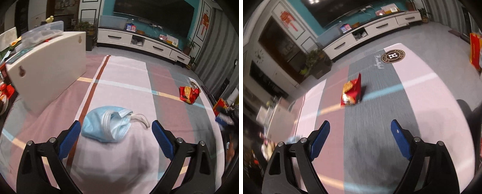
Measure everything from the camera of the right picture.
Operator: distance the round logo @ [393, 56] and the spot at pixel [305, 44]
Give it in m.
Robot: 2.084 m
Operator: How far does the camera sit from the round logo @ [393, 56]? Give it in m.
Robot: 0.281 m
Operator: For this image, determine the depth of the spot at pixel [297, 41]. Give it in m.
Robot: 1.395 m
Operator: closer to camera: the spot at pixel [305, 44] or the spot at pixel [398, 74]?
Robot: the spot at pixel [398, 74]
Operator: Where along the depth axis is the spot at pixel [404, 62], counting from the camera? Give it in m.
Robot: 0.242 m
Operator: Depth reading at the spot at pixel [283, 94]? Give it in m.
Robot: 2.559 m
